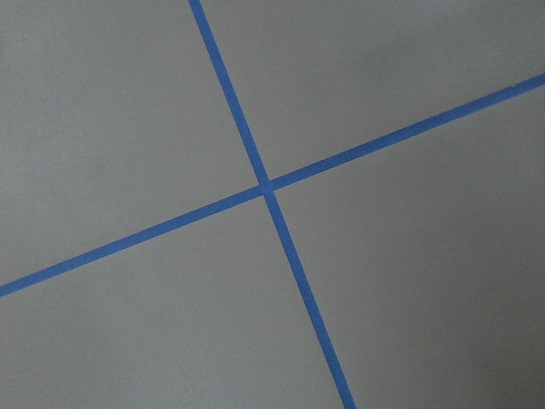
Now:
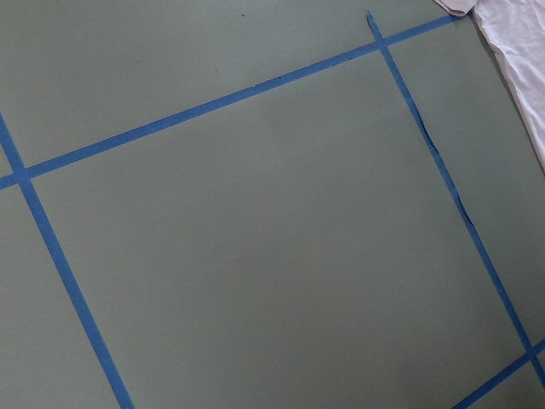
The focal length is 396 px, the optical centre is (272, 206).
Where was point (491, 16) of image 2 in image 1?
out of view
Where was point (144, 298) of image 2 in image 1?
[376, 319]
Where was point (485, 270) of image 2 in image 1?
out of view
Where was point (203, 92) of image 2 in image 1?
[452, 95]
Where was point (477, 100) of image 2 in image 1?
out of view
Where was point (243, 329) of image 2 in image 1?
[480, 365]
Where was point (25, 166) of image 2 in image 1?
[270, 178]
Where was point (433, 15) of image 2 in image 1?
out of view
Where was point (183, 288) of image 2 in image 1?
[417, 313]
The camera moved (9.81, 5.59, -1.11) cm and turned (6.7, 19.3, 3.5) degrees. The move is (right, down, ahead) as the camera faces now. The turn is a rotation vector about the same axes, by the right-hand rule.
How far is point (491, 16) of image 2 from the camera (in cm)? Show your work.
Match in image 1: out of view, so can't triangulate
Estimated depth ≈ 50.8 cm
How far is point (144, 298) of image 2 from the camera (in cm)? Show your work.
Match in image 1: (376, 319)
Lens distortion: small
Corrected for the turn = (376, 319) rotated by (-6.7, -19.3, -3.5) degrees = (250, 364)
Parallax in x = 250 - 144 = 106 px
Pixels from centre = 250 - 272 = -22 px
Depth = (focal length × move right - pixels from centre × move ahead) / parallax = (396 × 9.81 - (-22) × (-1.11)) / 106 = (3884.76 - 24.42) / 106 = 3860.34 / 106 = 36.4 cm
